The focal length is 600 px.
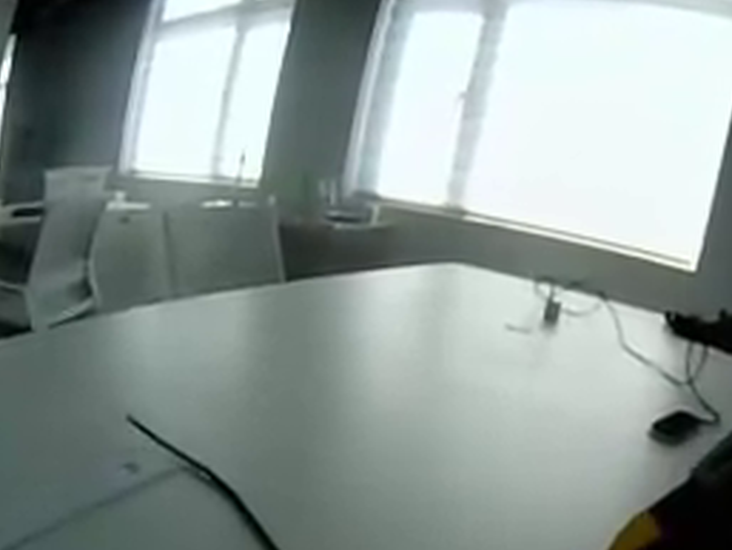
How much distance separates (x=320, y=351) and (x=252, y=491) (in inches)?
18.17

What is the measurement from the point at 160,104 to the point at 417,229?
2.817 metres

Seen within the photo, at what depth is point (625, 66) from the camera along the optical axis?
2.297 m

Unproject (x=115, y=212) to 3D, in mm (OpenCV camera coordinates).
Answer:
(-1515, -440, 3387)

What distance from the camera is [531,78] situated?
2.591m

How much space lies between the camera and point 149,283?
3489 mm

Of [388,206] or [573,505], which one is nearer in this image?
[573,505]

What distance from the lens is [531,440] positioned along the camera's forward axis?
0.725 metres

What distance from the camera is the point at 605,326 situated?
1.496 m

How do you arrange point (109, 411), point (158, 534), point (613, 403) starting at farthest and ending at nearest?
point (613, 403), point (109, 411), point (158, 534)

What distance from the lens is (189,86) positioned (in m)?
4.297

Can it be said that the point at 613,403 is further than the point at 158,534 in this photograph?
Yes

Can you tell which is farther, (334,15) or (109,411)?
(334,15)

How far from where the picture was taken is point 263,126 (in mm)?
3711

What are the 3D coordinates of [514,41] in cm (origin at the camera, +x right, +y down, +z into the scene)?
(60.0, -111.9, 264.7)

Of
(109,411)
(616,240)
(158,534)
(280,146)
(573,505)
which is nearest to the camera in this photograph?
(158,534)

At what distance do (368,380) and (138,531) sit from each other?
47.9 centimetres

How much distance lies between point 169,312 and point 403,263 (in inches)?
73.84

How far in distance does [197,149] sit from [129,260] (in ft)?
3.596

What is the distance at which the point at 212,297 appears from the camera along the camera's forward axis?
53.01 inches

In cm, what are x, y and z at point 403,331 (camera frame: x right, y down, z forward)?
(7.4, 11.2, 118.9)

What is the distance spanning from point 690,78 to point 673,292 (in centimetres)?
90.2

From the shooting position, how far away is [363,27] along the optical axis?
3.175m
